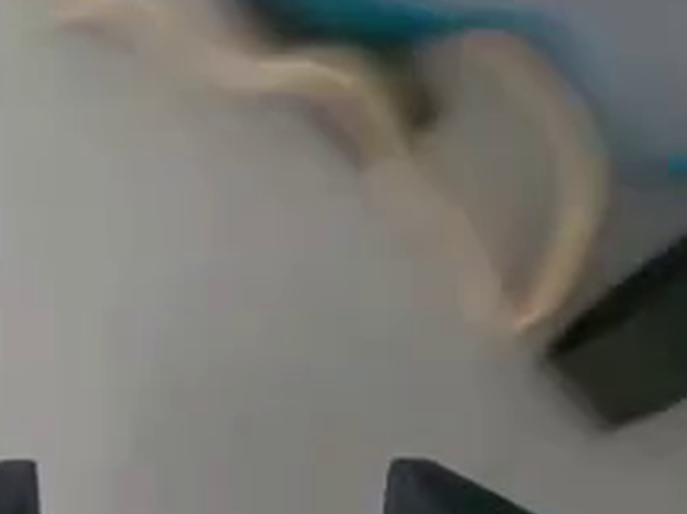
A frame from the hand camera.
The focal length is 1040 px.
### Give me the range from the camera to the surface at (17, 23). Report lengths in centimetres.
23.0 cm

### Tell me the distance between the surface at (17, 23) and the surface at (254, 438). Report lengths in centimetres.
10.9 cm

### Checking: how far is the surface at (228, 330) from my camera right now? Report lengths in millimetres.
232 mm

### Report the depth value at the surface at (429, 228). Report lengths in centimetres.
23.5 cm

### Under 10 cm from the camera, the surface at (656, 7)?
no

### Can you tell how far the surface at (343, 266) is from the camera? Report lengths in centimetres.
23.4 cm

